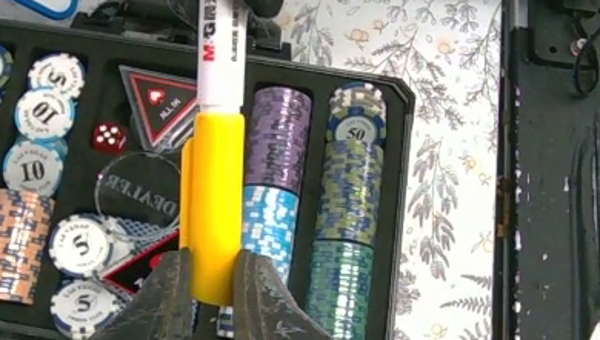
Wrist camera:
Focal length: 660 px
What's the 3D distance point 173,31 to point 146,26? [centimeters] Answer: 2.1cm.
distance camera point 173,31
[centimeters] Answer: 49.8cm.
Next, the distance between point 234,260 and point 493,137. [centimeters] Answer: 41.7cm.
